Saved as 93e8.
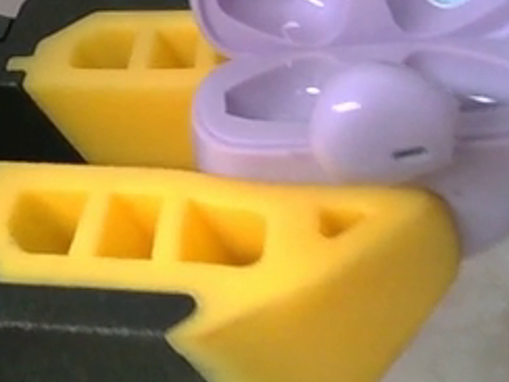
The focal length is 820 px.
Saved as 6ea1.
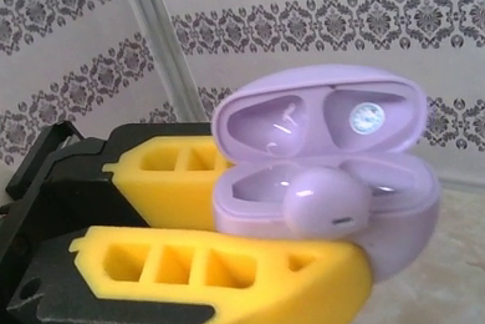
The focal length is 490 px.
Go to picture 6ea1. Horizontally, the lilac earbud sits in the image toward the right.
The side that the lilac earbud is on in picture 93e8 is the right.
